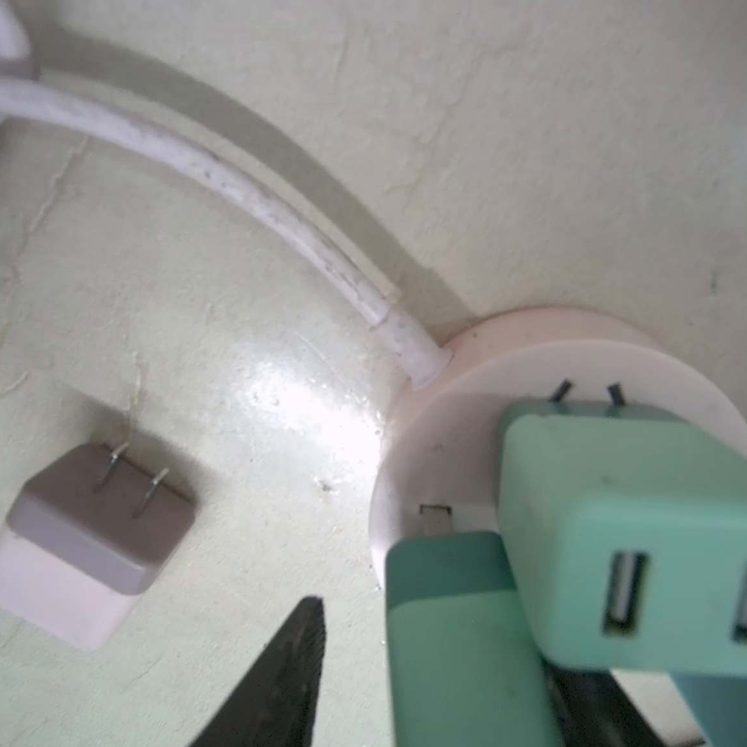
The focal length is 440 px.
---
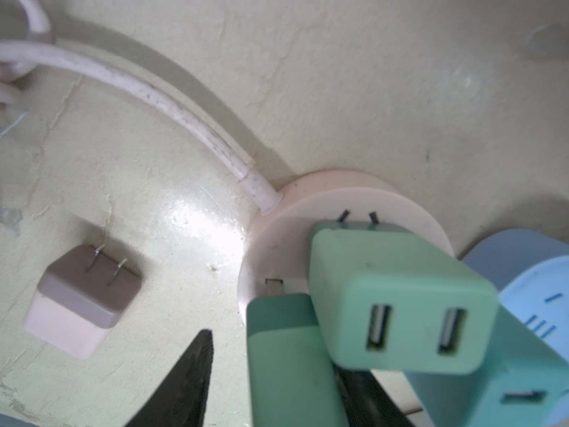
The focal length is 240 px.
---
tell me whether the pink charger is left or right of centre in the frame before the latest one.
left
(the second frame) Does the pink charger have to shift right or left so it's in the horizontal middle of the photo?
right
